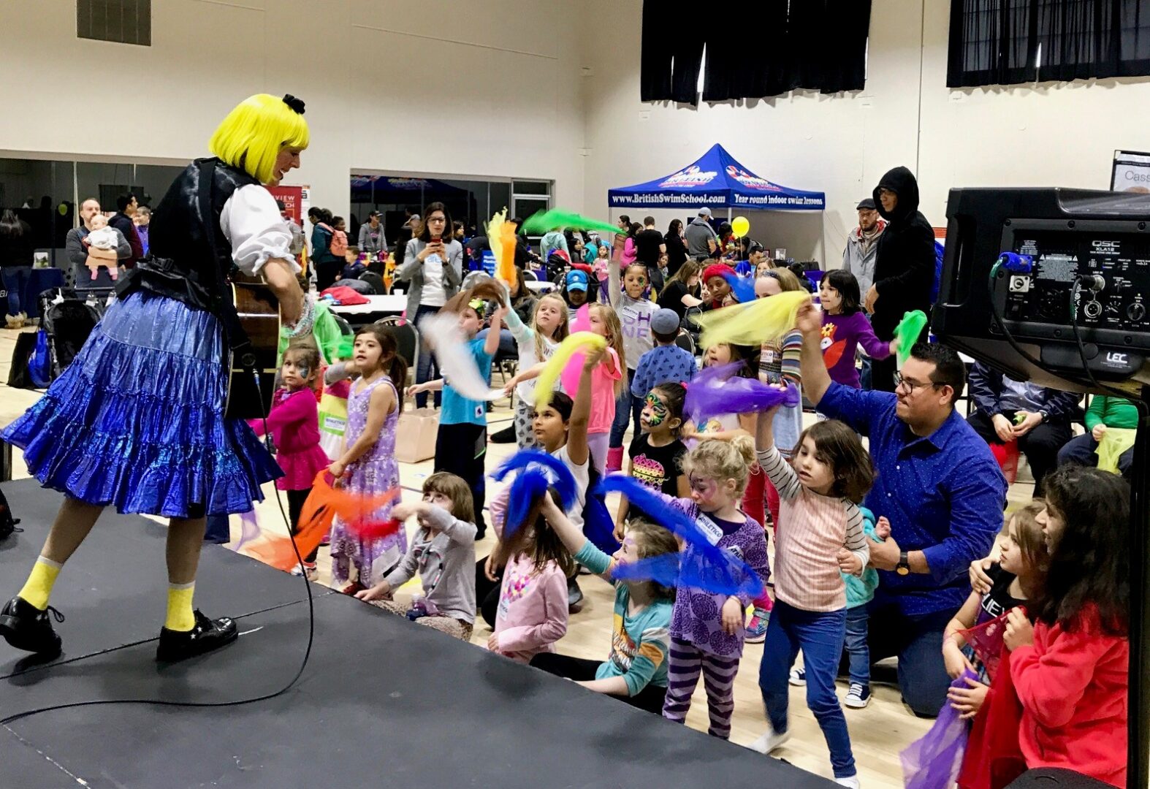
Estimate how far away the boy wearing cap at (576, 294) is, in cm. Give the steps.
Edges: (577, 269), (573, 319)
Physical span: about 26.1 cm
Span in the image = sqrt((577 - 573)^2 + (319 - 269)^2) = 50 px
Focal length: about 1100 px
Distance from the camera = focal length * physical span / span in the image = 1100 * 26.1 / 50 = 574.2 cm
